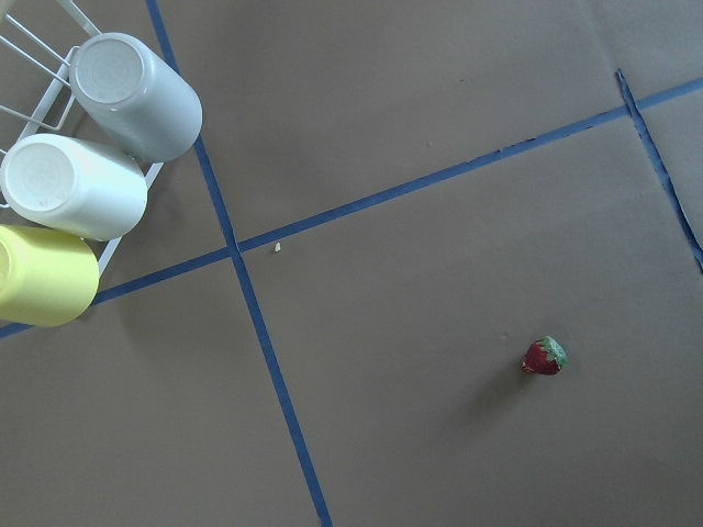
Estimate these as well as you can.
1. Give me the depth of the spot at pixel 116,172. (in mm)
362 millimetres.
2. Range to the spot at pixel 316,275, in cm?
46.7 centimetres.
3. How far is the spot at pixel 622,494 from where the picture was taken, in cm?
44.1 centimetres.
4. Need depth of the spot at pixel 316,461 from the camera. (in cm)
44.8 centimetres.
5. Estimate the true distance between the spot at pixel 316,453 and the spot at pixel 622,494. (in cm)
26.7 centimetres.
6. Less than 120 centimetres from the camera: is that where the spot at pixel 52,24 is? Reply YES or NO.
YES.
